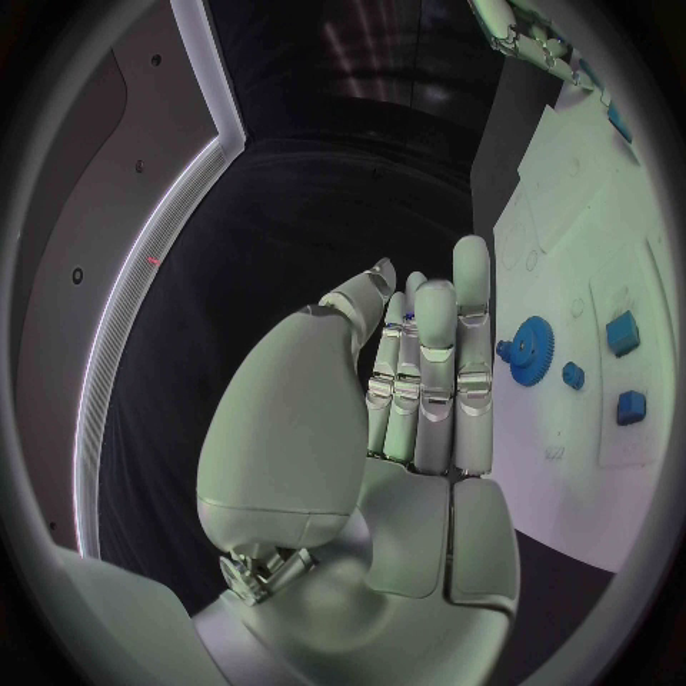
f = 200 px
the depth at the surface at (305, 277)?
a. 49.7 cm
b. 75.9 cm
b. 75.9 cm
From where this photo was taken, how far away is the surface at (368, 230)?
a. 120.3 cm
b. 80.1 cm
b. 80.1 cm
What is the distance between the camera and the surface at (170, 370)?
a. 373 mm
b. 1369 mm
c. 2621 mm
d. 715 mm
d. 715 mm
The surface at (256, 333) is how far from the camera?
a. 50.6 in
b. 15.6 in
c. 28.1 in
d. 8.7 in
c. 28.1 in
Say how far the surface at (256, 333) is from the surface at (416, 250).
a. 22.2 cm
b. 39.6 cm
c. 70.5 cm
c. 70.5 cm
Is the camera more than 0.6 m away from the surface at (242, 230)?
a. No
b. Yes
b. Yes
